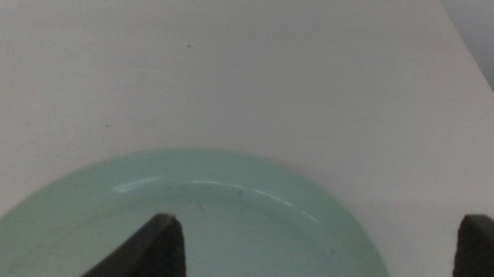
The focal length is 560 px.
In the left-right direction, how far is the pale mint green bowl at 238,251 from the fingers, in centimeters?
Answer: Left: 3.4 centimeters
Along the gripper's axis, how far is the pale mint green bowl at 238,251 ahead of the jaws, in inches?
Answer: 5.0 inches
